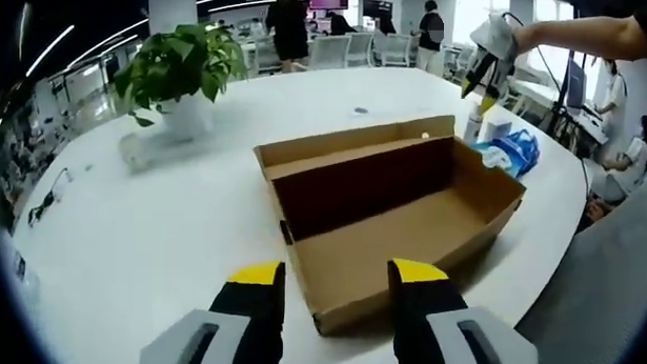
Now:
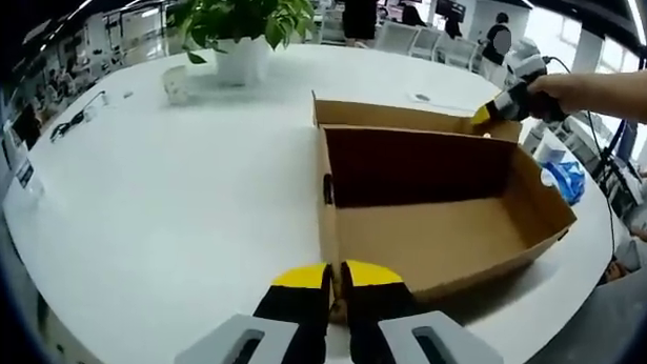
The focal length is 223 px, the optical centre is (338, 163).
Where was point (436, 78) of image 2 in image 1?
[373, 85]
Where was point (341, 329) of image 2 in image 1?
[334, 339]
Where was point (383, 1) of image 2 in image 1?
[311, 15]
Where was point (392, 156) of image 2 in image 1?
[336, 183]
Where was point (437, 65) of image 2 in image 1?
[373, 70]
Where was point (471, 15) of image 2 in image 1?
[399, 9]
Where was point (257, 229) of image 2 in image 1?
hidden
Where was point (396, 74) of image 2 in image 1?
[332, 91]
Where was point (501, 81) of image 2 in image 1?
[440, 66]
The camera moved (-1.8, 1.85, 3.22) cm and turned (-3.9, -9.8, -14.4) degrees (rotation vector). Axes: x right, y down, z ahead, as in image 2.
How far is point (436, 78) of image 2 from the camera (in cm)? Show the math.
In image 1: (373, 85)
Lens distortion: too large to triangulate
Depth ~ 75.1 cm
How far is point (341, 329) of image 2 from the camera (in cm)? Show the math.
In image 1: (334, 339)
Lens distortion: too large to triangulate
Depth ~ 14.8 cm
